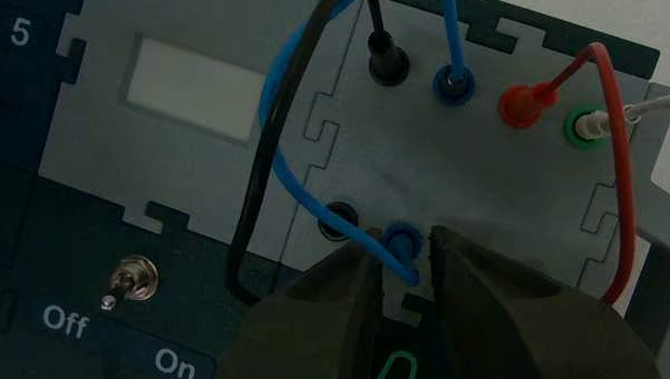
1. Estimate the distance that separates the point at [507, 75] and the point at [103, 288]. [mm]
165
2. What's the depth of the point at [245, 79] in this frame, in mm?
168
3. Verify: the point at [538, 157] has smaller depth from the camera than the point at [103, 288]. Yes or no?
Yes
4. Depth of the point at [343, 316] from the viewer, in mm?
83
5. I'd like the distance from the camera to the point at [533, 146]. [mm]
150
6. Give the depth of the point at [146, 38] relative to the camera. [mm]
173
